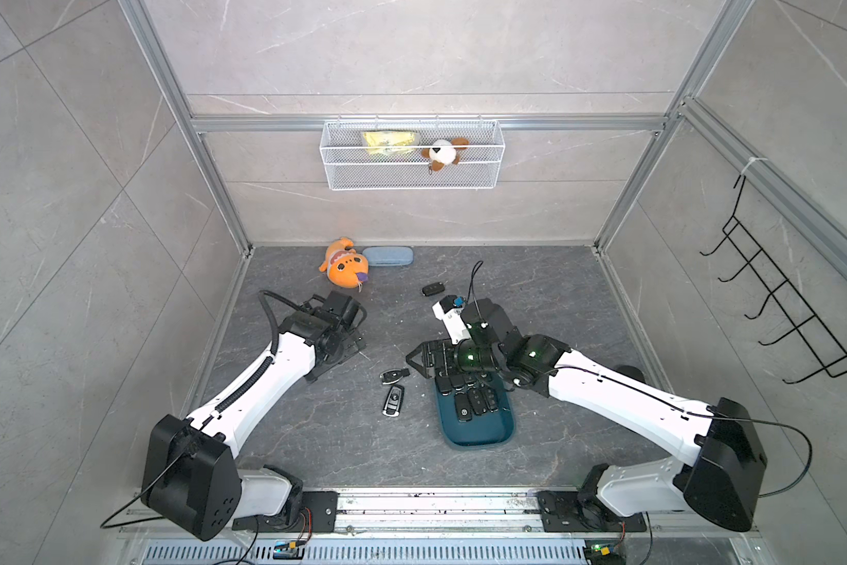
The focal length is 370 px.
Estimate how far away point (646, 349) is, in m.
1.05
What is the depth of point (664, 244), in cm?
99.7
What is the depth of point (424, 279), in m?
1.14
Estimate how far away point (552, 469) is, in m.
0.81
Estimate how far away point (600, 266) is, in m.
1.21
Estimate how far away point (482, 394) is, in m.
0.89
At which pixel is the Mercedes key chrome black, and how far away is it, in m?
(391, 376), 0.928 m
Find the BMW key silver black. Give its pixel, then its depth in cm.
(394, 398), 88.6 cm
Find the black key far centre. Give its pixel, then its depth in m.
(436, 288), 1.105 m
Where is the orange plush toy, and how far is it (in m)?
(346, 267), 1.062 m
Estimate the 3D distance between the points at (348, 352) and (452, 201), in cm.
61.1
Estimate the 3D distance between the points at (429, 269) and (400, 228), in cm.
17.3
